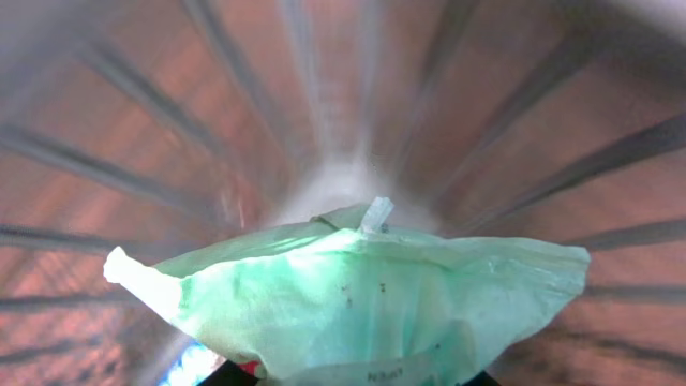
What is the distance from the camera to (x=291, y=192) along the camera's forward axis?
286 millimetres

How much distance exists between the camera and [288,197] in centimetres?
28.6

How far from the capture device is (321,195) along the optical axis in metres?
0.29

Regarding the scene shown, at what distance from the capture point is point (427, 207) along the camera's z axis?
0.28 m

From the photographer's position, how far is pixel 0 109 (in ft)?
0.47

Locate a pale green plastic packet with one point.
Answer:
[364, 295]
